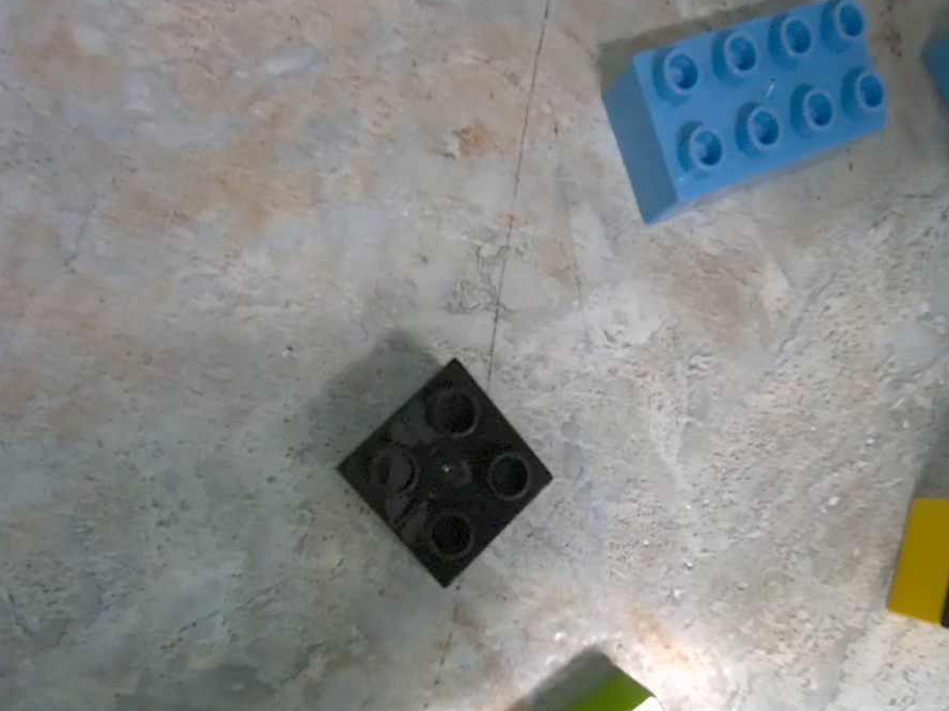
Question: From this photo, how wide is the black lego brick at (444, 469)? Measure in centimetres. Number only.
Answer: 3.0

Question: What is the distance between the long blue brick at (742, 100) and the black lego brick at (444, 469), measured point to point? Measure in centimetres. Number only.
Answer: 10.6

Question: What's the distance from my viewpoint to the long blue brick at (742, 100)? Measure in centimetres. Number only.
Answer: 16.7

